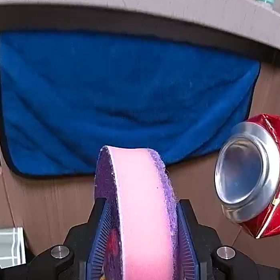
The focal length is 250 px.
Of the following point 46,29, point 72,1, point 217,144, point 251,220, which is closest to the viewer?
point 251,220

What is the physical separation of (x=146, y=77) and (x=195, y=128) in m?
0.109

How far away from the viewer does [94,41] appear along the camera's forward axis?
0.230 meters

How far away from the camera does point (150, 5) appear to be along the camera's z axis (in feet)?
0.719

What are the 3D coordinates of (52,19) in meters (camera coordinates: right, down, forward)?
(-0.085, -0.116, 0.208)

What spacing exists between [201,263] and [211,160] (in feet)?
1.106

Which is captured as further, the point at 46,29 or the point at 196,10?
the point at 196,10

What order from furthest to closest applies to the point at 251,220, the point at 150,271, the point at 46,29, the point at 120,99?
the point at 120,99
the point at 46,29
the point at 251,220
the point at 150,271

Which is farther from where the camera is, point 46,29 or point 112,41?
point 112,41

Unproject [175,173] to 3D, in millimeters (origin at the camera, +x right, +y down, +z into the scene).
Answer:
(55, 51, 373)

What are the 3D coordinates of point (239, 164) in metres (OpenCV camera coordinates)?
(0.074, 0.018, 0.172)

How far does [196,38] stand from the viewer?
0.912ft

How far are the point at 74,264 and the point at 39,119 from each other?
0.194m

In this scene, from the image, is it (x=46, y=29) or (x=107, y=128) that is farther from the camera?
(x=107, y=128)

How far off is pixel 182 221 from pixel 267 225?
0.090m

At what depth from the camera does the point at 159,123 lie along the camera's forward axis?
307 mm

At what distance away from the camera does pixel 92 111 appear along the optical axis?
26.1 cm

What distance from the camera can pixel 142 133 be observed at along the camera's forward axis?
0.302 metres

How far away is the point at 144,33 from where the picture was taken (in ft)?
0.827

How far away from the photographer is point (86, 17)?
8.67 inches

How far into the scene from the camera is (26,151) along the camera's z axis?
0.249 m

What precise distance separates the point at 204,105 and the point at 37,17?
23.4 centimetres

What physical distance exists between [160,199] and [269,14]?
1.044 feet
